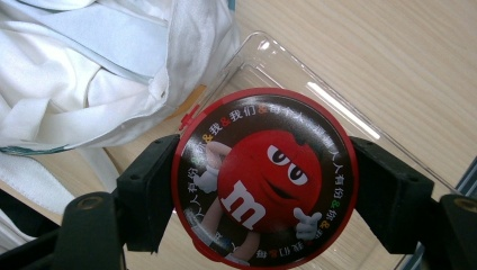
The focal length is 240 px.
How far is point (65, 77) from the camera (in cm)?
24.7
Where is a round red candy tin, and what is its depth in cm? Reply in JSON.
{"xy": [264, 180], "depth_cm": 6.9}
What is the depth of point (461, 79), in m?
0.283
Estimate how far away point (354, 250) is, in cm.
28.2
